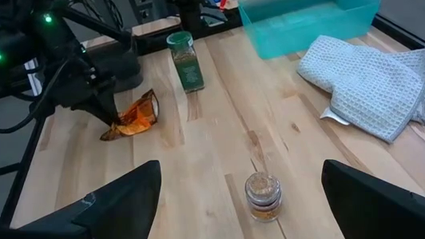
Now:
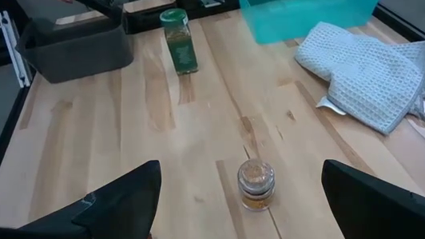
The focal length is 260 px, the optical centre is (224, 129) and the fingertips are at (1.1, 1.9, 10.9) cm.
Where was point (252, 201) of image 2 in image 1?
[260, 212]
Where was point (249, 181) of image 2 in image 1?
[256, 193]
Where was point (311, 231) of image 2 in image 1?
out of view
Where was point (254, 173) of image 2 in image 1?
[260, 185]
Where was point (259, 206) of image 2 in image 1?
[267, 217]
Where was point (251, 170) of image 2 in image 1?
[257, 182]
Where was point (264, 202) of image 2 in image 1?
[271, 213]
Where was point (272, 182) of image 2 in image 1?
[279, 193]
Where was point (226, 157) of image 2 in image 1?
[234, 171]
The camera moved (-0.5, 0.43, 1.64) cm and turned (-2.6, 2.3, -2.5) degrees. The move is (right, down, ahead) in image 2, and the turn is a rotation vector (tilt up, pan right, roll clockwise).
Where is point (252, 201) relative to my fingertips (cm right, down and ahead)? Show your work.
Same point in image 1: (260, 212)
Lens distortion: small
Corrected for the turn = (260, 212) rotated by (2.6, -2.3, 2.5) degrees = (246, 200)
Disparity in x = 246 - 252 = -6 px, too small to triangulate
Estimated depth: about 28.6 cm
Right of the camera = (x - centre x) * depth / focal length = (252 - 224) * 28.6 / 260 = 3.1 cm
Down from the camera = (y - centre y) * depth / focal length = (201 - 129) * 28.6 / 260 = 7.9 cm
From the fingertips = (right, down, depth) - fingertips = (3.1, 7.9, 28.6) - (1.1, 1.9, 10.9) = (2.0, 6.0, 17.7) cm
Between the fingers? no
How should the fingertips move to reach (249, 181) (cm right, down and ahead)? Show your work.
Same point in image 1: (256, 193)
Lens distortion: small
Corrected for the turn = (256, 193) rotated by (2.6, -2.3, 2.5) degrees = (243, 181)
Disparity in x = 243 - 249 = -6 px, too small to triangulate
Estimated depth: about 26.7 cm
Right of the camera = (x - centre x) * depth / focal length = (249 - 224) * 26.7 / 260 = 2.6 cm
Down from the camera = (y - centre y) * depth / focal length = (181 - 129) * 26.7 / 260 = 5.3 cm
From the fingertips = (right, down, depth) - fingertips = (2.6, 5.3, 26.7) - (1.1, 1.9, 10.9) = (1.5, 3.4, 15.8) cm
Between the fingers? no
